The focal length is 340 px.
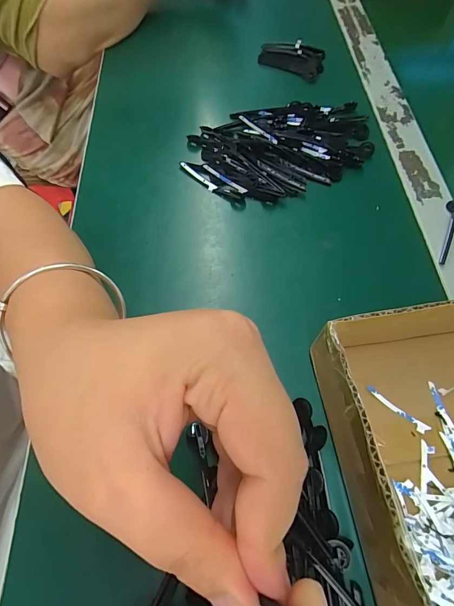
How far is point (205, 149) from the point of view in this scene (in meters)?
0.330

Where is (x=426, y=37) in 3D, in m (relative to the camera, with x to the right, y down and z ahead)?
(0.350, -0.466, 0.593)

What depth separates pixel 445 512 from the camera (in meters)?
0.193

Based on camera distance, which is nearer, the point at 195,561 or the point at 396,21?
the point at 195,561

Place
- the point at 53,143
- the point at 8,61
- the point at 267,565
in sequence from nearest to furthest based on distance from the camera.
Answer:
the point at 267,565 < the point at 8,61 < the point at 53,143

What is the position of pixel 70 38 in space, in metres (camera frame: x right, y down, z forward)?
(-0.175, -0.296, 0.383)

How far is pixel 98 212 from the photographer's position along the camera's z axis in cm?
32.1

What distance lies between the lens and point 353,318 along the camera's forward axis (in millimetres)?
198

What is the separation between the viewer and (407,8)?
536mm

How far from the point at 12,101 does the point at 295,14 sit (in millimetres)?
459

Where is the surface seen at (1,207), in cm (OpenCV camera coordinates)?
(-14.1, -6.0, 21.6)

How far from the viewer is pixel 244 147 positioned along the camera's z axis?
1.038 ft

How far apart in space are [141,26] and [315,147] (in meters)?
0.311

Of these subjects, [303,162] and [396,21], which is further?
[396,21]

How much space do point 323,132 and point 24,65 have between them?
0.491m

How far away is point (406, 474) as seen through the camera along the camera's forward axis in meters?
0.204

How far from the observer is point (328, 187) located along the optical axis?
31.1 centimetres

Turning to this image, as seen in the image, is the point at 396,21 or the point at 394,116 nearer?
the point at 394,116

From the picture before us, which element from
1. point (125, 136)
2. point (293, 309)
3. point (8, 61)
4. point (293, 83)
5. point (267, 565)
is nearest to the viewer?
point (267, 565)

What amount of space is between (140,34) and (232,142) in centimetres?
26.4

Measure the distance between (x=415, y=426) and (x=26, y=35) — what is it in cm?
51.4

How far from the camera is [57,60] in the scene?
0.397 m

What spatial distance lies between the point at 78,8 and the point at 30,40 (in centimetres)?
6.1
